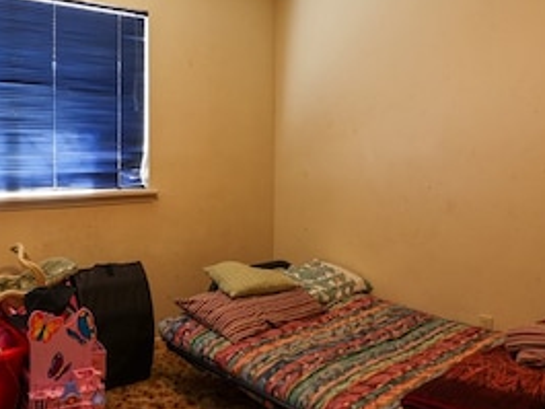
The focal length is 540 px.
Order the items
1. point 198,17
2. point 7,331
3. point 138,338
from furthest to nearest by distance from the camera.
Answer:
point 198,17 > point 138,338 > point 7,331

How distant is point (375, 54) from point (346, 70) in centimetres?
23

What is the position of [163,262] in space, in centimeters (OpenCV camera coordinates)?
(-72, 36, 342)

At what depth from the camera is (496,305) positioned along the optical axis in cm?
298

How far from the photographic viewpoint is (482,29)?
2.87m

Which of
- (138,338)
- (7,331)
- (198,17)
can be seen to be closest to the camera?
(7,331)

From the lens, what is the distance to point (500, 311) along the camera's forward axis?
2968 mm

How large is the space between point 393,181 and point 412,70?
66cm

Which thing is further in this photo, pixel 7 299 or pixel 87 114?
pixel 87 114

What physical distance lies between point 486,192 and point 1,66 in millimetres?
2649

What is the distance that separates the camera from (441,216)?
3.14 metres

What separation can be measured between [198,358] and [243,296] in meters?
0.44

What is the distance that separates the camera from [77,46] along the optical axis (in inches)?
116

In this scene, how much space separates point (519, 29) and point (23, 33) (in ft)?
8.44

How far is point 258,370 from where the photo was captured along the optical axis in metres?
2.42

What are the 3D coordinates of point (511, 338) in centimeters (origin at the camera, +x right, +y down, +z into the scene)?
(100, 56, 250)

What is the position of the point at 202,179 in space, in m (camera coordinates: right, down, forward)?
(-0.49, -0.18, 3.56)

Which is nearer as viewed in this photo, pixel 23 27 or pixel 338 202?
pixel 23 27

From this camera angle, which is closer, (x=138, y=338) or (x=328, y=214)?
(x=138, y=338)

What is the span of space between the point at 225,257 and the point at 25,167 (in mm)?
1498

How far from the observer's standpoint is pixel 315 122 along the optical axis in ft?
12.1

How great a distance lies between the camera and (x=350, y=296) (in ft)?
11.1

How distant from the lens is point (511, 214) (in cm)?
288
